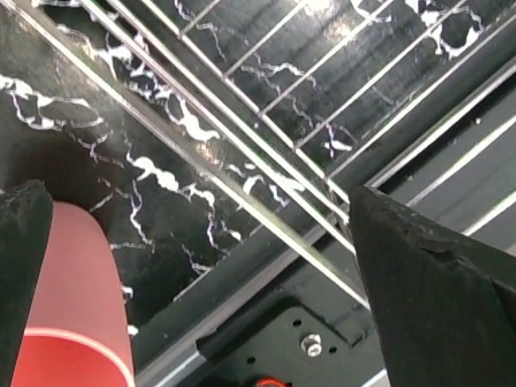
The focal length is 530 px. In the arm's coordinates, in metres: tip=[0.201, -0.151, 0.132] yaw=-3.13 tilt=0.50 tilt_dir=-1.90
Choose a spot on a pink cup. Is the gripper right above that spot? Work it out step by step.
Pink cup: at (74, 382)
Spot straight below the gripper: (160, 71)
Error right in the picture ≈ -0.048 m
Error up in the picture ≈ -0.122 m
Picture right, in the arm's axes = (cos(yaw), sin(yaw)) = (cos(-3.13), sin(-3.13)) = (-1.000, -0.012)
Picture up, in the arm's axes = (-sin(yaw), cos(yaw)) = (0.012, -1.000)
Move = error right · picture right + error up · picture up = -0.048 · (-1.000, -0.012) + (-0.122) · (0.012, -1.000) = (0.047, 0.123) m
Goal = tip + move = (0.201, -0.151) + (0.047, 0.123) = (0.248, -0.028) m
Distance to move = √(0.047² + 0.123²) = 0.132 m
Lined up (within 0.02 m)? 0.132 ≥ 0.02, so no
